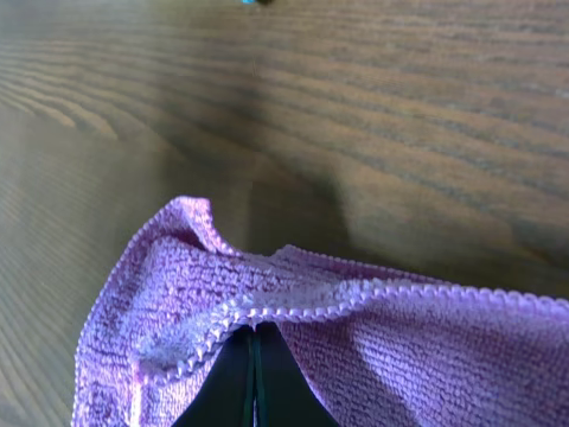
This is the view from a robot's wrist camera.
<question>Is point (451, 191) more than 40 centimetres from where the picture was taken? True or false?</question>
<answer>False.</answer>
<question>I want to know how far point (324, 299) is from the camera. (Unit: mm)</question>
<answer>116 millimetres.</answer>
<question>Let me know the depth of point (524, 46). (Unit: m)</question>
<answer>0.162 metres.</answer>
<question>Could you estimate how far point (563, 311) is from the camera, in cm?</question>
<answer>10.9 centimetres.</answer>
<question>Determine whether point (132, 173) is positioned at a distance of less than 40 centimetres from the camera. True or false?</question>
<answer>True.</answer>
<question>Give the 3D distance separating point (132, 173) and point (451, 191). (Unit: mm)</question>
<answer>187 millimetres.</answer>
